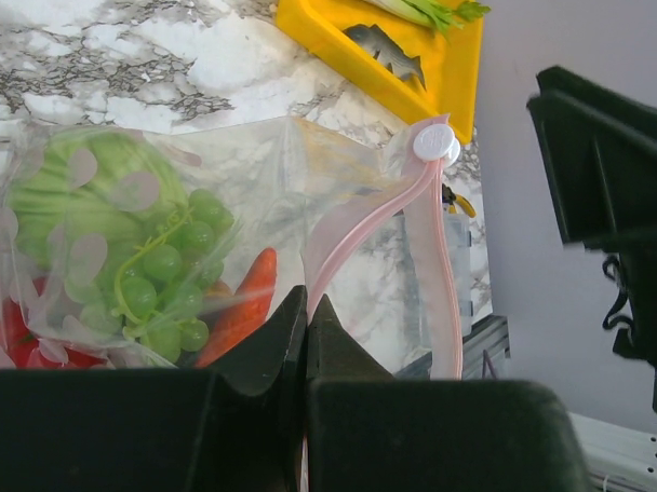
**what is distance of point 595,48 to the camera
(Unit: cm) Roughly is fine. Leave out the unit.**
70

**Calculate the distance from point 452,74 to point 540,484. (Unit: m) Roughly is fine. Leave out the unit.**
0.79

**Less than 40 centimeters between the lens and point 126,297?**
Yes.

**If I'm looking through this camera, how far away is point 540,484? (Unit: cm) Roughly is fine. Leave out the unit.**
3

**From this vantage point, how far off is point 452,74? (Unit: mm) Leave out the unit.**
725

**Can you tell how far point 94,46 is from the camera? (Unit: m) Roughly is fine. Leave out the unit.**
0.35

